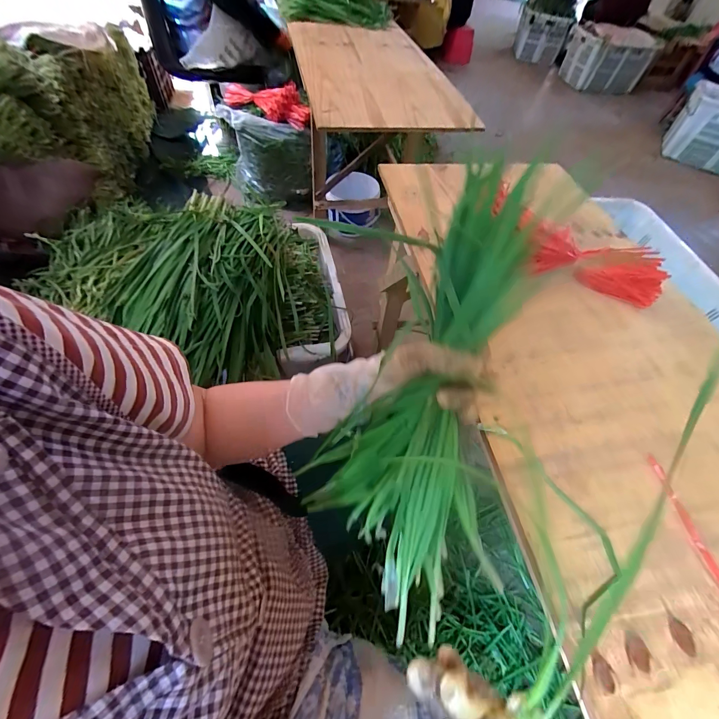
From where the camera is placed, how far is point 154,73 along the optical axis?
1.977 meters

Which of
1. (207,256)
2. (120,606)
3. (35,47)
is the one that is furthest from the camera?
(35,47)

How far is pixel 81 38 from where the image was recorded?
121.0cm

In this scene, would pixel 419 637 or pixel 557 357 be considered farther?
pixel 419 637

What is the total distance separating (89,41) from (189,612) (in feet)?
6.117

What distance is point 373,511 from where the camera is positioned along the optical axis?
34.8 centimetres

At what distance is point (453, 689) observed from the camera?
0.162 m

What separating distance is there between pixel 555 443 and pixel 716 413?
0.251m

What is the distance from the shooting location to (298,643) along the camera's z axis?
38.7 centimetres

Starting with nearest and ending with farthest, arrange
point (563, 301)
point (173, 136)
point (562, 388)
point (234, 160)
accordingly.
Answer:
point (562, 388) → point (563, 301) → point (234, 160) → point (173, 136)

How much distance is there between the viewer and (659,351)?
20.22 inches

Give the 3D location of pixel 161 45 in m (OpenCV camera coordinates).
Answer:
(-0.870, -1.379, 1.459)

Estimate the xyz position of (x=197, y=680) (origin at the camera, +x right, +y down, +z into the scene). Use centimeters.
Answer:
(-9.5, 18.9, 19.5)

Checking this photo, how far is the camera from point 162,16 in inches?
55.16

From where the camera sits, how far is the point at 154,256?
24.91 inches

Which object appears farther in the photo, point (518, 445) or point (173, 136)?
point (173, 136)

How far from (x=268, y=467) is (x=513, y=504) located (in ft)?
1.076

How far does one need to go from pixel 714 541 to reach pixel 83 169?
1.643m

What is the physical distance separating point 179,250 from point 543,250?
2.129 ft

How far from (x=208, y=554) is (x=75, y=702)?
0.086m

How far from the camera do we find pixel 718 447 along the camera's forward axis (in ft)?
1.390

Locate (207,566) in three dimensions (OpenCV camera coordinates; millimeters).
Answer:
(-106, 143, 230)

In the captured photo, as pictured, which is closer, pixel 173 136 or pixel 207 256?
pixel 207 256
